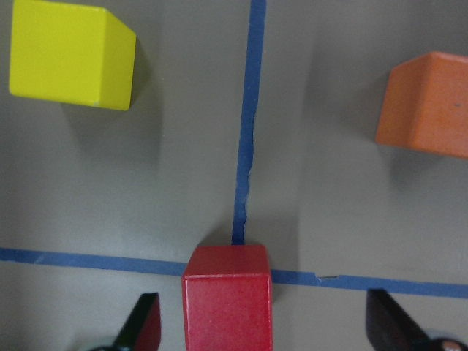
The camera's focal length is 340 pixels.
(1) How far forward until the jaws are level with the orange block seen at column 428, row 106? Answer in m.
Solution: 0.016 metres in the pointing direction.
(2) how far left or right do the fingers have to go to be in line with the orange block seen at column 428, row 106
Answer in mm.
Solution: Around 83 millimetres right.
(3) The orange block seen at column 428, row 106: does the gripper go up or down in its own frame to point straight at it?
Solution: Move up.
